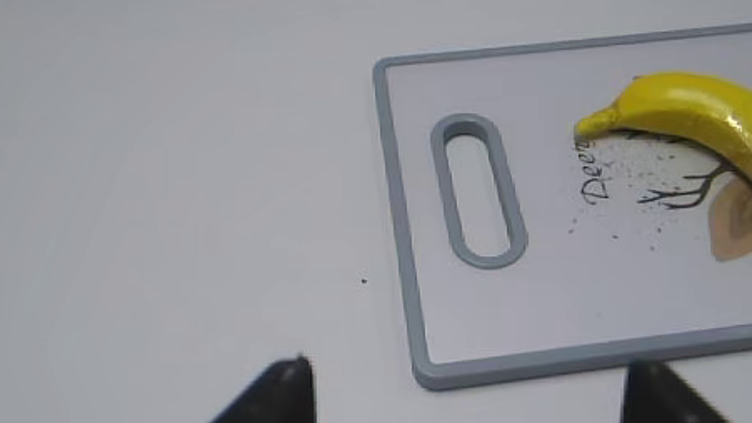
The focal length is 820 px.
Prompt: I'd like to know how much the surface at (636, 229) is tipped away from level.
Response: Around 1 degree

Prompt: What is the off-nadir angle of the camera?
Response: Around 40 degrees

